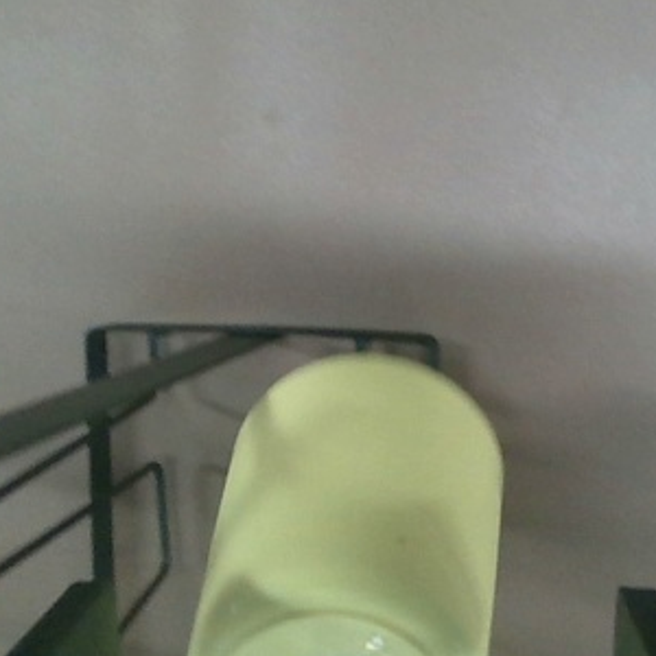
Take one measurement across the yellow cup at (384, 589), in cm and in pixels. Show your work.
True size ≈ 5.9 cm
Opposite edges: (209, 554), (492, 611)
Apparent size = √((492 - 209)² + (611 - 554)²) = 289 px
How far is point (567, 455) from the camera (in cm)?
30.1
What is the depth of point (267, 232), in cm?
30.8
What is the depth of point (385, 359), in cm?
20.6
